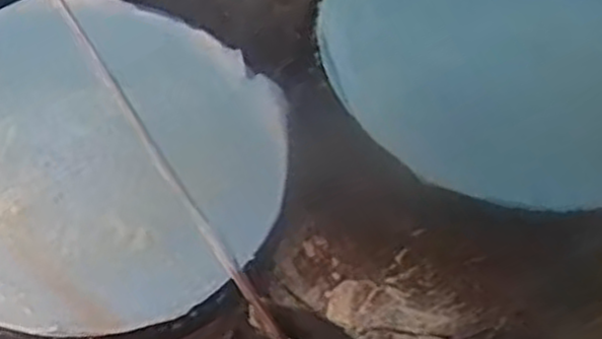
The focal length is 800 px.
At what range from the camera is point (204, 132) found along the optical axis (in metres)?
0.741

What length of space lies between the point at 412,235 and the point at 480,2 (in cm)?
24.2

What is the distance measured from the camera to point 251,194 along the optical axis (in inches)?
28.17

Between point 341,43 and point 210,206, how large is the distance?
23.5cm

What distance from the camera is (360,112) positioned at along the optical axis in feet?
2.639

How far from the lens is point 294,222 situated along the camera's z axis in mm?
991

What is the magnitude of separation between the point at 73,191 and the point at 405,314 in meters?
0.471

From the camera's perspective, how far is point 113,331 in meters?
0.630

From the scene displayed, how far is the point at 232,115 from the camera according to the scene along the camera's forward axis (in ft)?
2.480

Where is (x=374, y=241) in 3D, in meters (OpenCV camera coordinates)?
(0.077, 0.079, 0.912)

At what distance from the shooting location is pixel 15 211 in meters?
0.661

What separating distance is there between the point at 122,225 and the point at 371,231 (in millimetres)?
314

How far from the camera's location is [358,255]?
3.126ft

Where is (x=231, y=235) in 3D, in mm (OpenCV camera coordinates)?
(-61, 58, 706)

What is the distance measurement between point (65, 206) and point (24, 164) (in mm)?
55

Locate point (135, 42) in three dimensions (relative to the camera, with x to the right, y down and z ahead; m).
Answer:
(-0.161, -0.125, 0.775)

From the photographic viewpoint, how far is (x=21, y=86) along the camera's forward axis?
2.459 ft

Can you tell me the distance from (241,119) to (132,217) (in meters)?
0.142
